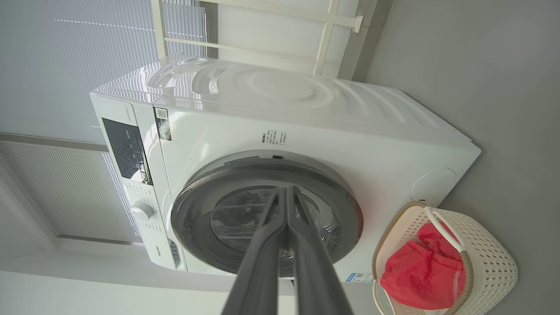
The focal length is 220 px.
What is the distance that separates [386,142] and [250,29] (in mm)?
1084

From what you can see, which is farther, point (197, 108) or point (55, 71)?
point (55, 71)

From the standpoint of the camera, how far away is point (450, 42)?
60.5 cm

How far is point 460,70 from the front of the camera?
1.860 ft

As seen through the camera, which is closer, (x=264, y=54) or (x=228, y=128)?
(x=228, y=128)

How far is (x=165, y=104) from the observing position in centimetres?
40.8

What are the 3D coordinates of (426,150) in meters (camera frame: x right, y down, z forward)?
(0.309, -0.053, 0.447)

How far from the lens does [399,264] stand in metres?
0.542

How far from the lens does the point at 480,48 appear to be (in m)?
0.508

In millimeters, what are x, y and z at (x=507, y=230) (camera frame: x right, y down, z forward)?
(461, 111, 413)

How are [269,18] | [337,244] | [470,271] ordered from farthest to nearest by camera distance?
[269,18]
[337,244]
[470,271]

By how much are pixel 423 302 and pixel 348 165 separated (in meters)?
0.337

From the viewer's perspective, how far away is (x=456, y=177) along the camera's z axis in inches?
18.89

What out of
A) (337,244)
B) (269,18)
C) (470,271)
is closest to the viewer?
(470,271)

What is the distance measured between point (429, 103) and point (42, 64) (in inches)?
76.64

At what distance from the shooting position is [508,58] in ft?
1.436

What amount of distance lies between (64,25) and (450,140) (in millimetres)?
1834

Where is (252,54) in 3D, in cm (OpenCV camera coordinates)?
(-15.5, -68.7, 120.3)

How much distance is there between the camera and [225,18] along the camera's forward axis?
112.4 cm

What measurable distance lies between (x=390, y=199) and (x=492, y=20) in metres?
0.493

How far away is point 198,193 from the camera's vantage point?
455 mm

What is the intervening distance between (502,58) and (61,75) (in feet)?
6.377

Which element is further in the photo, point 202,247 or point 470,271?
point 202,247
